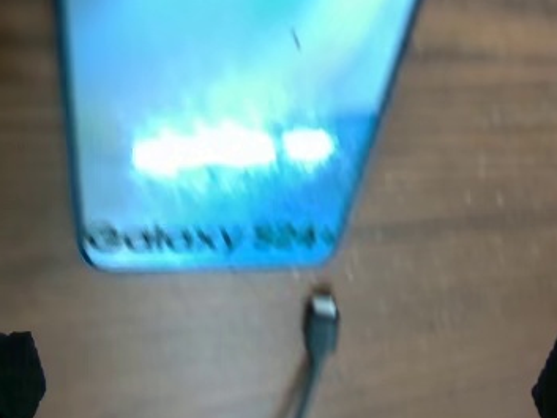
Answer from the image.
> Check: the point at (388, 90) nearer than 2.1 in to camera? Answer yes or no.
No.
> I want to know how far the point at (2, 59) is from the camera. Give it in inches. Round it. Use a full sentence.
The camera sees the point at (2, 59) at a depth of 4 in.
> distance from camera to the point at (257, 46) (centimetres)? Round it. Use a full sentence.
Along the camera's viewing axis, the point at (257, 46) is 11 cm out.
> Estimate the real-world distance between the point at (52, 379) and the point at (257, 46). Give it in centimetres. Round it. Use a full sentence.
From the point at (52, 379) to the point at (257, 46) it is 15 cm.
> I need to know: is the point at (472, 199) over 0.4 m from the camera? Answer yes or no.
No.
